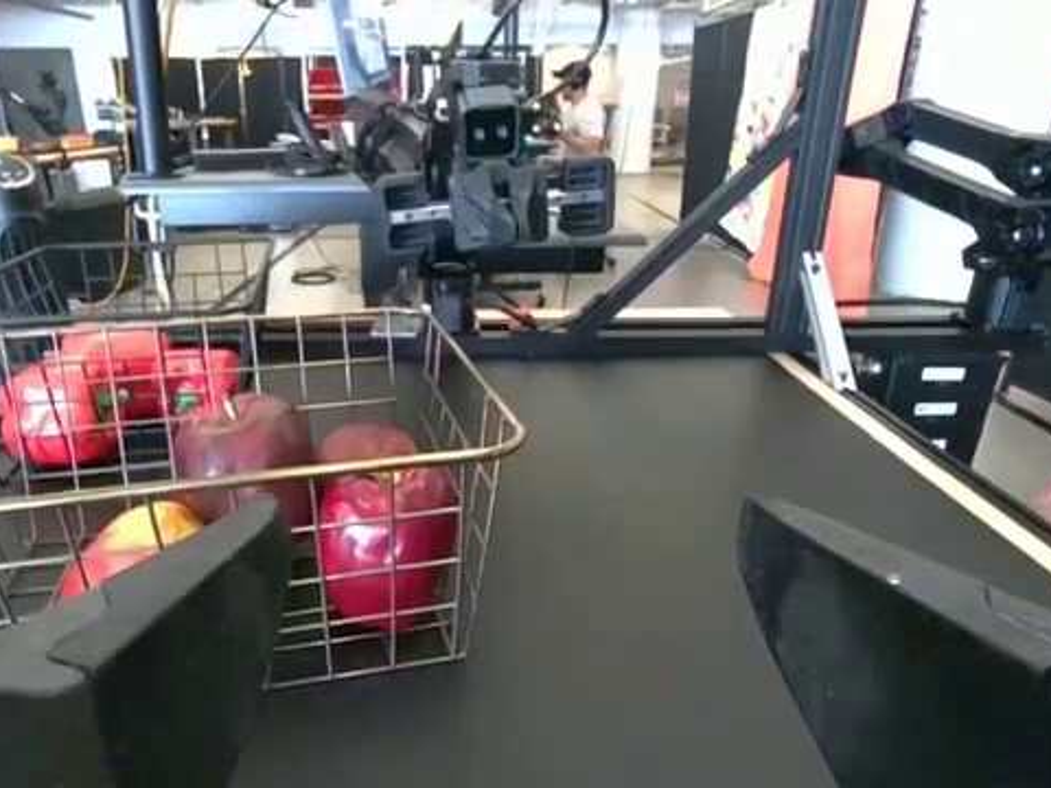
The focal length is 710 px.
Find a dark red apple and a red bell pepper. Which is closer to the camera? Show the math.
Dark red apple: pixel (357, 537), depth: about 32.3 cm
Red bell pepper: pixel (58, 419), depth: about 49.1 cm
Comparison: 32.3 < 49.1
Closer to the camera: dark red apple
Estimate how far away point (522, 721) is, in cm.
29.4
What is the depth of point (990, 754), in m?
0.063
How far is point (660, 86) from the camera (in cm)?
442.4
